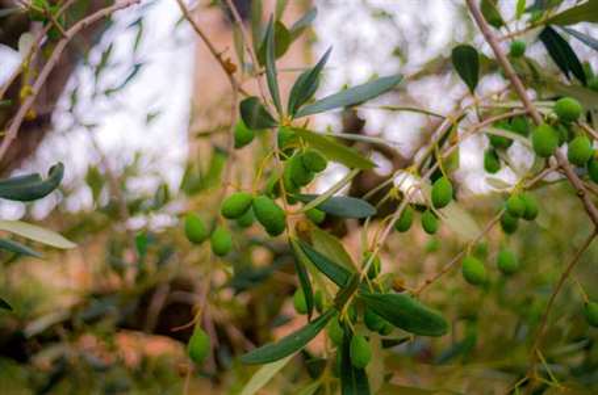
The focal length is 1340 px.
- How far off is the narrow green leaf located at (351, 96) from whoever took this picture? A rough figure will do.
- about 608 mm
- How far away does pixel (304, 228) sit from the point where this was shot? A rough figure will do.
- about 657 mm
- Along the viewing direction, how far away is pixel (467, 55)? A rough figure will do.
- about 673 mm
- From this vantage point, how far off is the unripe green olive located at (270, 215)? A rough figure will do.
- about 579 mm
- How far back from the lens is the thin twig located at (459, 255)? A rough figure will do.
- about 664 mm
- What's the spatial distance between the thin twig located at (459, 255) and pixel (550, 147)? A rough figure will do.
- about 77 mm
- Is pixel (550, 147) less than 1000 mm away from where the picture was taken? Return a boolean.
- true
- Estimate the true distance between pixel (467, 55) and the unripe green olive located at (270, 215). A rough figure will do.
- about 157 mm
